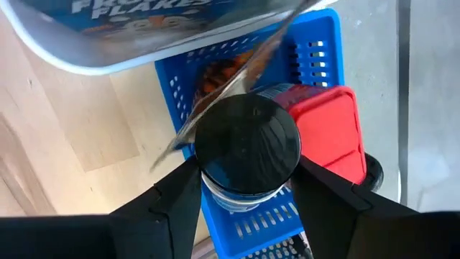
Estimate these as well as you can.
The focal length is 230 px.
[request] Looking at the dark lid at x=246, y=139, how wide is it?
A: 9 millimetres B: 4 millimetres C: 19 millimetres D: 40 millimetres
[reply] D
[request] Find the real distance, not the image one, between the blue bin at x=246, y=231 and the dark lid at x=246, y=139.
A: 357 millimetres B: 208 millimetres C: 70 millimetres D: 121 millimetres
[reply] D
